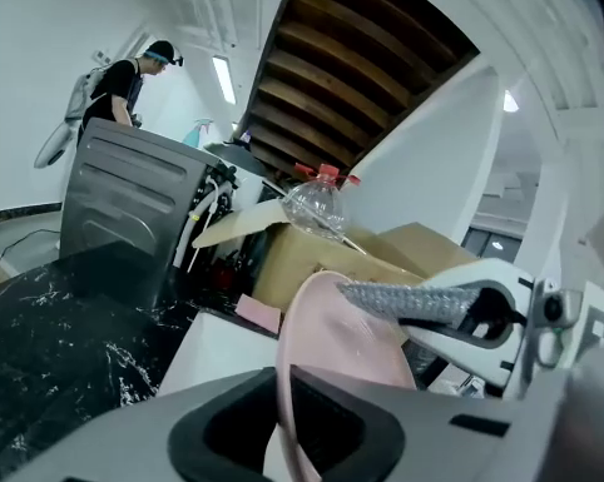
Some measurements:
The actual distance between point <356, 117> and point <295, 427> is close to two thousand sixty-six millimetres.
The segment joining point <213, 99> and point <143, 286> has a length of three thousand eight hundred seventy-four millimetres.
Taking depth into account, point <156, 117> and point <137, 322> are two thousand eight hundred ninety-two millimetres apart.
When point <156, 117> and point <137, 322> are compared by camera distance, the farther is point <156, 117>.
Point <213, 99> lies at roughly two thousand eight hundred twenty-nine millimetres from the camera.
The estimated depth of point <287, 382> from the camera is eighty-six millimetres.
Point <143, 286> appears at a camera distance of two hundred seventy-one millimetres.
